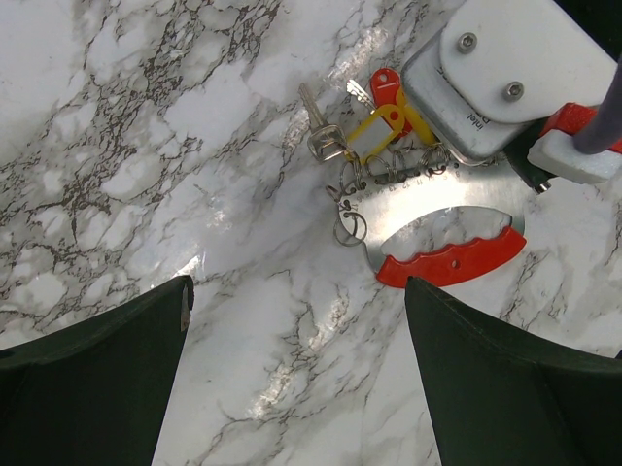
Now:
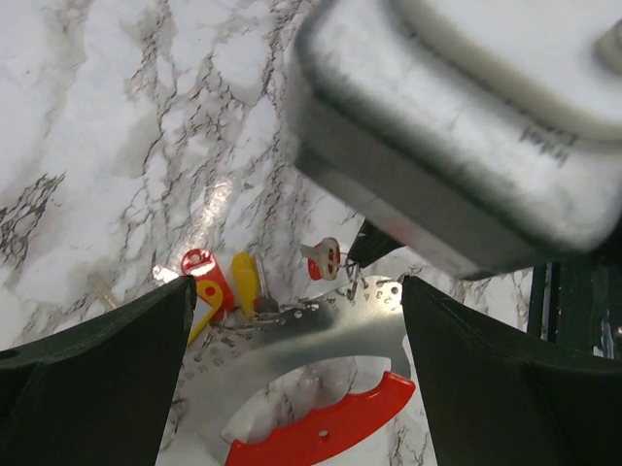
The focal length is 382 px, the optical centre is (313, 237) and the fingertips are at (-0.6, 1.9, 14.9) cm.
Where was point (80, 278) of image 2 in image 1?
[294, 84]
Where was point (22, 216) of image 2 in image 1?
[259, 16]
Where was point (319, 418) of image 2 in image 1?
[452, 252]
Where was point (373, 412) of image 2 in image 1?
[493, 254]
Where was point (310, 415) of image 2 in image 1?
[446, 247]
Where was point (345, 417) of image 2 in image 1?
[472, 255]
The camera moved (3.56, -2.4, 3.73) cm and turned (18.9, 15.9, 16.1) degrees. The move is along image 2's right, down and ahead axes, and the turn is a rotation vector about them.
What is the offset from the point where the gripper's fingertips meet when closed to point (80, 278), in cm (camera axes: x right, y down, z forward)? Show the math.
Same point in image 1: (294, 84)
Lens distortion: small
Without the rotation = (294, 84) rotated by (-18.9, -15.9, -16.1) degrees = (164, 237)
Disparity in x = 164 - 80 = 84 px
Pixels from centre = 164 - 313 = -149 px
Depth = (focal length * move right - pixels from centre * move ahead) / disparity = (382 * 3.56 - (-149) * 3.73) / 84 = (1359.92 - (-555.77)) / 84 = 1915.69 / 84 = 22.8 cm
Right of the camera ≈ -14.1 cm
Down from the camera ≈ 2.5 cm
Offset = (right, down, depth) - fingertips = (-14.1, 2.5, 22.8) - (-0.6, 1.9, 14.9) = (-13.5, 0.6, 7.9) cm
Is that point where the fingertips would close? no
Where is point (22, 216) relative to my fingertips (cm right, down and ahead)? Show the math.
Same point in image 1: (259, 16)
Lens distortion: small
Without the rotation = (259, 16) rotated by (-18.9, -15.9, -16.1) degrees = (115, 185)
Disparity in x = 115 - 22 = 93 px
Pixels from centre = 115 - 313 = -198 px
Depth = (focal length * move right - pixels from centre * move ahead) / disparity = (382 * 3.56 - (-198) * 3.73) / 93 = (1359.92 - (-738.54)) / 93 = 2098.46 / 93 = 22.6 cm
Right of the camera ≈ -17.5 cm
Down from the camera ≈ -1.3 cm
Offset = (right, down, depth) - fingertips = (-17.5, -1.3, 22.6) - (-0.6, 1.9, 14.9) = (-16.9, -3.2, 7.7) cm
Is that point where the fingertips would close? no
